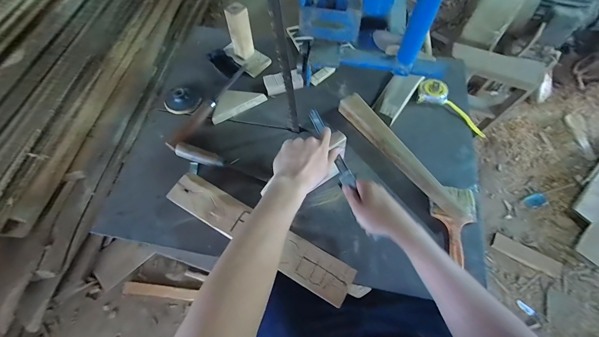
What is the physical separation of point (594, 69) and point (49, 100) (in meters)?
2.72

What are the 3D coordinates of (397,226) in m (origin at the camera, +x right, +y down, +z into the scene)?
(0.150, 0.089, 0.420)

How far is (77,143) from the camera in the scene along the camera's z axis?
1.20 metres

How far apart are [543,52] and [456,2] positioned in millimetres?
1068

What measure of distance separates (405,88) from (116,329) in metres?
1.37

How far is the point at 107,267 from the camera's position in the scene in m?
1.18

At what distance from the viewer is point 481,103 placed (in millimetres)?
1291

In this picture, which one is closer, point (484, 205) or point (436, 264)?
point (436, 264)

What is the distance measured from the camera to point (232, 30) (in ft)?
2.25

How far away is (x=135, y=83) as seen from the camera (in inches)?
55.36

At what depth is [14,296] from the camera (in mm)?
1014

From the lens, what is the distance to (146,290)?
1158 mm

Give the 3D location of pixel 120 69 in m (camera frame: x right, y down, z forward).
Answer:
(-0.877, -0.486, 1.347)

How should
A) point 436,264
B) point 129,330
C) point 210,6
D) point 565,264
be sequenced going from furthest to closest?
point 210,6 → point 565,264 → point 129,330 → point 436,264

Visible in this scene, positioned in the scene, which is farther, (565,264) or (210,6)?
(210,6)

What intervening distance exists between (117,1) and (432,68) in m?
1.60

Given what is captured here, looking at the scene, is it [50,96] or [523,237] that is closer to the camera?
[50,96]

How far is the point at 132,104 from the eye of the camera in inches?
53.89

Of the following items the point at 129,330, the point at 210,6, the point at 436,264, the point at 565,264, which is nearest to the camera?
the point at 436,264

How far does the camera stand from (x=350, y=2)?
0.91 metres

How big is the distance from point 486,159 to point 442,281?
1.38 meters

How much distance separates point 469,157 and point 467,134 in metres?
0.07

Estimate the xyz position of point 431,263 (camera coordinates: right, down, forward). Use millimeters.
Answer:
(190, 136, 395)
